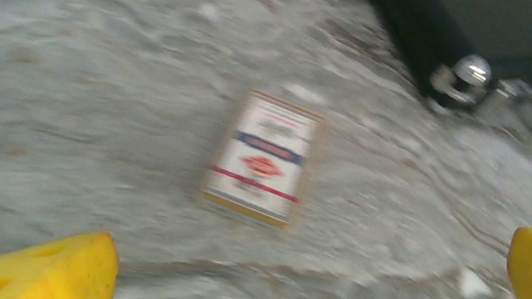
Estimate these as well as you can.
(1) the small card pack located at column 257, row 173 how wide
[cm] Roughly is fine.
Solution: It measures about 6 cm.
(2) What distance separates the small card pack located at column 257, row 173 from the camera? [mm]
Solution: 251 mm.
